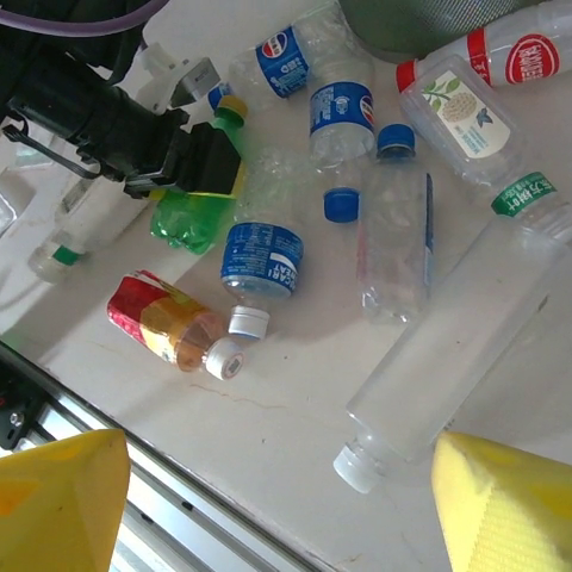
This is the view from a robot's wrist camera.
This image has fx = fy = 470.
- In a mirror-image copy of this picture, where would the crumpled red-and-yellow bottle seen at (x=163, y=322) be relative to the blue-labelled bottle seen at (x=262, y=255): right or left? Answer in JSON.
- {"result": "right"}
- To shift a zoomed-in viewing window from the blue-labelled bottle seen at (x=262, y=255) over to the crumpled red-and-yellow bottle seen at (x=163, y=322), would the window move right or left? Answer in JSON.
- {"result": "left"}
